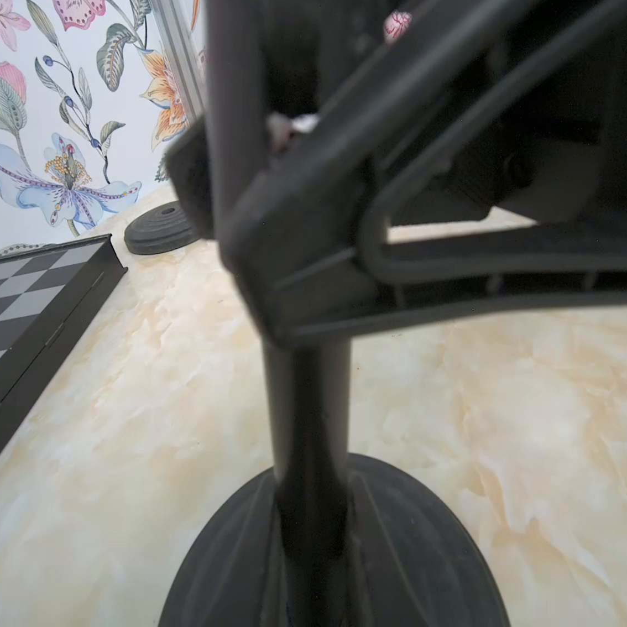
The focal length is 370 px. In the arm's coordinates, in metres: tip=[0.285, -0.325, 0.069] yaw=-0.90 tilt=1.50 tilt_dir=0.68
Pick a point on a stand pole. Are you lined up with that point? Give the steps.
Stand pole: pixel (307, 512)
Spot straight below the gripper: (350, 611)
Offset right in the image ≈ 0.002 m
Offset up in the image ≈ -0.015 m (as if seen from straight overhead; perspective puts the point's pixel above the landing spot)
Image right, in the arm's axes = (cos(yaw), sin(yaw)) = (cos(-0.90), sin(-0.90)) = (0.622, -0.783)
Image up, in the arm's axes = (-sin(yaw), cos(yaw)) = (0.783, 0.622)
Move = offset right × image right + offset up × image up = 0.002 × (0.622, -0.783) + (-0.015) × (0.783, 0.622) = (-0.011, -0.011) m
Target = tip + move = (0.285, -0.325) + (-0.011, -0.011) = (0.274, -0.336) m
Length of the move = √((-0.011)² + (-0.011)²) = 0.016 m
Lined up (within 0.02 m)? 0.016 < 0.02, so yes
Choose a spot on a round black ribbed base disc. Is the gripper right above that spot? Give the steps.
Round black ribbed base disc: pixel (160, 231)
Spot straight below the gripper: (350, 611)
Offset right in the image ≈ -0.176 m
Offset up in the image ≈ 0.319 m
Image right, in the arm's axes = (cos(yaw), sin(yaw)) = (cos(-0.90), sin(-0.90)) = (0.622, -0.783)
Image up, in the arm's axes = (-sin(yaw), cos(yaw)) = (0.783, 0.622)
Move = offset right × image right + offset up × image up = -0.176 × (0.622, -0.783) + 0.319 × (0.783, 0.622) = (0.140, 0.336) m
Target = tip + move = (0.285, -0.325) + (0.140, 0.336) = (0.425, 0.011) m
Length of the move = √(0.140² + 0.336²) = 0.364 m
Lined up (within 0.02 m)? 0.364 ≥ 0.02, so no
